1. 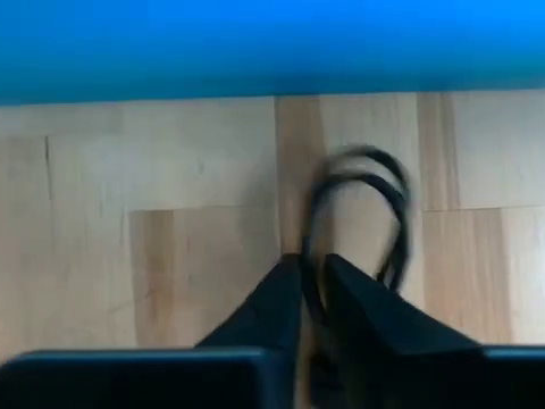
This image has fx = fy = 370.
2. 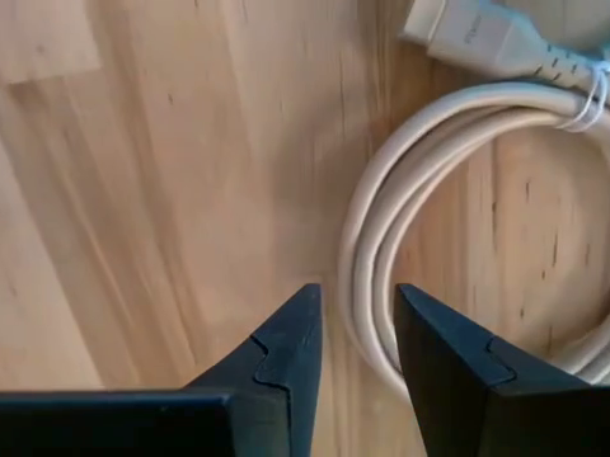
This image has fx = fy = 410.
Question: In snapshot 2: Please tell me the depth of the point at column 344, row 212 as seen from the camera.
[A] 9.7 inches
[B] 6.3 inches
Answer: [B]

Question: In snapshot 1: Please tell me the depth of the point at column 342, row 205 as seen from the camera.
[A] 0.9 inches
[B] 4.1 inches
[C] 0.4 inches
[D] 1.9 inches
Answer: [B]

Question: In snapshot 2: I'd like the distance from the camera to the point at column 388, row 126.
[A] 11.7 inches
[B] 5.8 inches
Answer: [B]

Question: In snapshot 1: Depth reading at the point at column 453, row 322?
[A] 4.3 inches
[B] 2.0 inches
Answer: [A]

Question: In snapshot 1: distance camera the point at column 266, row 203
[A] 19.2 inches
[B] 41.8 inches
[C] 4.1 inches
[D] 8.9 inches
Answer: [C]

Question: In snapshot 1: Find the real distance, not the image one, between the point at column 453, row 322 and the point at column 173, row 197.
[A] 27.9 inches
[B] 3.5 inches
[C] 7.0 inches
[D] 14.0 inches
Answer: [B]

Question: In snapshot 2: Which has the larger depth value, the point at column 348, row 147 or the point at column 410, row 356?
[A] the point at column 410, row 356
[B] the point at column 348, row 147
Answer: [B]

